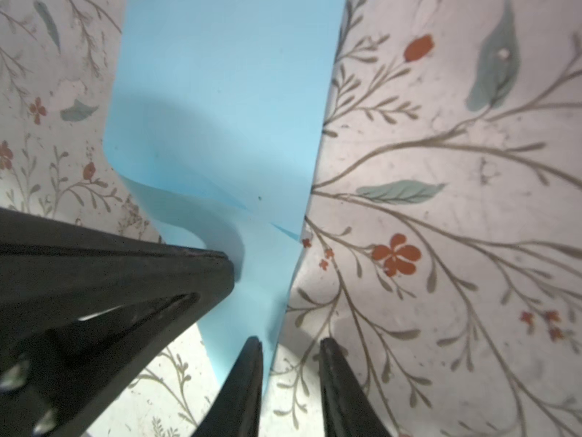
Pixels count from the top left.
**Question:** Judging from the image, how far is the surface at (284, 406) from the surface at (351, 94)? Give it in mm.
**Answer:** 126 millimetres

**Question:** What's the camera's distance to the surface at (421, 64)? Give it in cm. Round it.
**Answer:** 8 centimetres

